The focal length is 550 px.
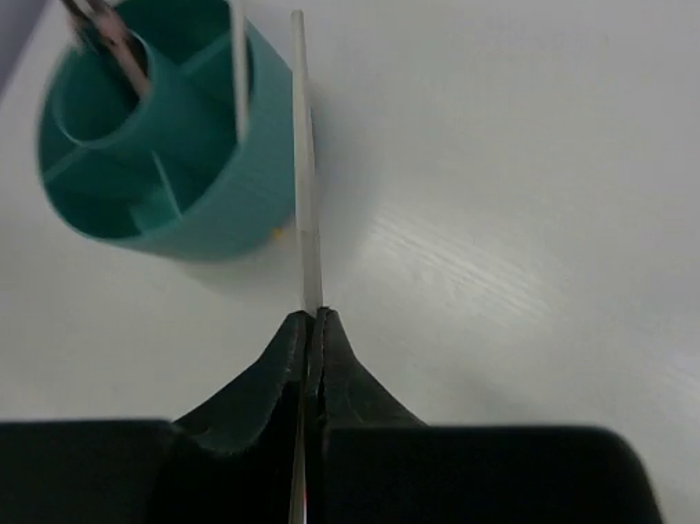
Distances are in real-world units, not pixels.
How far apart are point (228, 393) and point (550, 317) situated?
234mm

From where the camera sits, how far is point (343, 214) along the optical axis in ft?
1.113

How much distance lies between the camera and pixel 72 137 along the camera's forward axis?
26.8 centimetres

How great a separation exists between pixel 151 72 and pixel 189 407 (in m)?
0.209

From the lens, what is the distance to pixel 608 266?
28.3cm

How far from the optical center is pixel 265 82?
0.886 ft

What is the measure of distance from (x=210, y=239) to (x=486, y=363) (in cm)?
16.2

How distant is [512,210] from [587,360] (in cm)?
8.8

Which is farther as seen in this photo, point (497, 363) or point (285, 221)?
point (285, 221)

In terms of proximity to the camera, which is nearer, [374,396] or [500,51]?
[374,396]

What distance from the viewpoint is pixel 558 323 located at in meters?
0.286

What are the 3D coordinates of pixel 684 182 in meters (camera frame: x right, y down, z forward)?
(0.169, -0.040, 0.278)

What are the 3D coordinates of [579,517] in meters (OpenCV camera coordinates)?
(0.013, 0.014, 0.031)

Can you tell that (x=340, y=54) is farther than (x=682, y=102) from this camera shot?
Yes

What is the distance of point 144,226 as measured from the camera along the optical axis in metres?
0.339

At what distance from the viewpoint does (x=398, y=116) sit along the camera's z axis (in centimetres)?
33.8

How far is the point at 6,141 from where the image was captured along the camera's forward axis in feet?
1.507

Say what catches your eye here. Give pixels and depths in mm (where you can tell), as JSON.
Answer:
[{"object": "caddy", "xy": [207, 215], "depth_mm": 267}, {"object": "stick", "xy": [303, 153]}]
